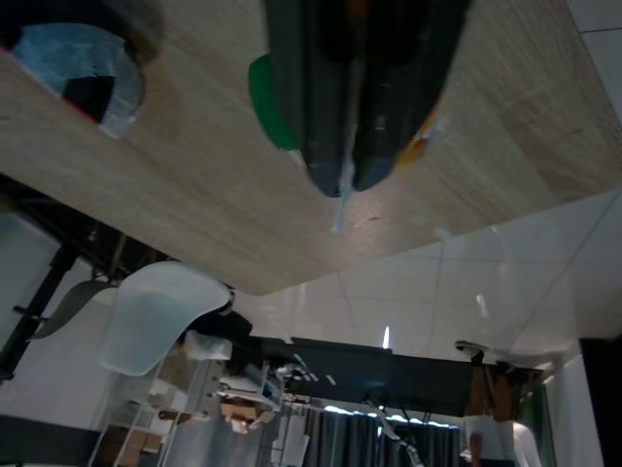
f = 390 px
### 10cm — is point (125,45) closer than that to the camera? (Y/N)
N

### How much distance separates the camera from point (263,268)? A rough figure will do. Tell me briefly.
Around 73cm.

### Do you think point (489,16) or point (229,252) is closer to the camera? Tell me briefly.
Pretty sure it's point (489,16).

